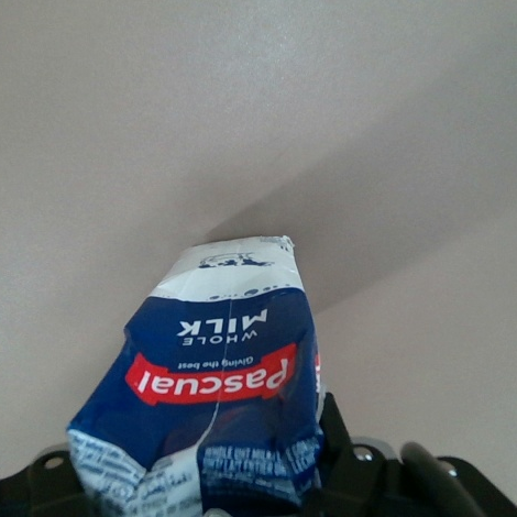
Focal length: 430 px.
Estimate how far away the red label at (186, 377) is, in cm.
13.2
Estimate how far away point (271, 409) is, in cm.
11.5
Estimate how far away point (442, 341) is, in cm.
32.3
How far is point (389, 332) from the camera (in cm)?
32.1
